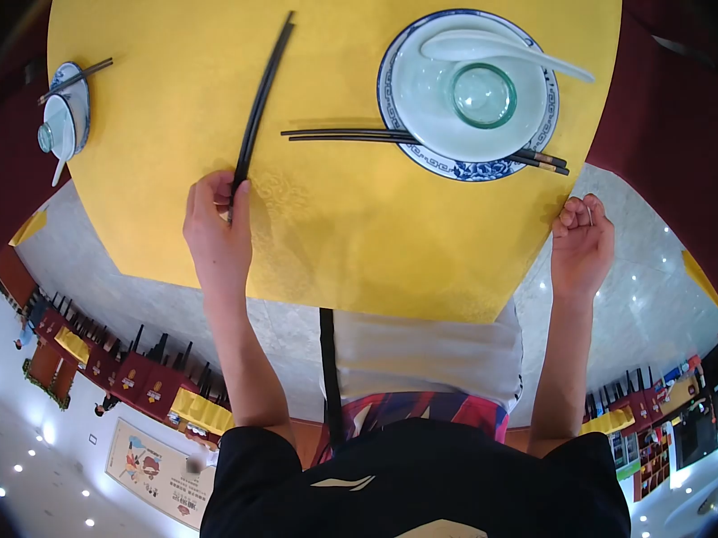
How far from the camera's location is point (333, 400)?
1.542ft

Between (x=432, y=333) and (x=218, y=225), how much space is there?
1.309 ft

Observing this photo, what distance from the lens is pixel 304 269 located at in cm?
38.3

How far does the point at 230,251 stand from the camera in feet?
0.85

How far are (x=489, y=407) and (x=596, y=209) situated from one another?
377 mm

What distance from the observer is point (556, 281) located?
10.63 inches

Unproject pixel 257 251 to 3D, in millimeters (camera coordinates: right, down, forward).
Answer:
(-139, -25, 359)

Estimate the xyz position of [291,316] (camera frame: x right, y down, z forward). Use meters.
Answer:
(-0.483, 0.334, 1.898)

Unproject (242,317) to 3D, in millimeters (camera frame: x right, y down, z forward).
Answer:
(-131, 53, 285)

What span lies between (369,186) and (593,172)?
1228 mm

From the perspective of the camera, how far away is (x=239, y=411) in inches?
12.29

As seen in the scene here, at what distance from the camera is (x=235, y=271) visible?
266 millimetres

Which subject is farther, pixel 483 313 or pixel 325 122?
pixel 483 313

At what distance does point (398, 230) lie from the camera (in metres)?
0.32

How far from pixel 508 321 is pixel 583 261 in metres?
0.29

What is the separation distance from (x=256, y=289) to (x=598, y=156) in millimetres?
782

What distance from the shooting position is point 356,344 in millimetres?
506

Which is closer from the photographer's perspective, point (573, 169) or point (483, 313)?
point (573, 169)

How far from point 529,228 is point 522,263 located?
0.06m

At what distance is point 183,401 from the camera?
2.30 metres
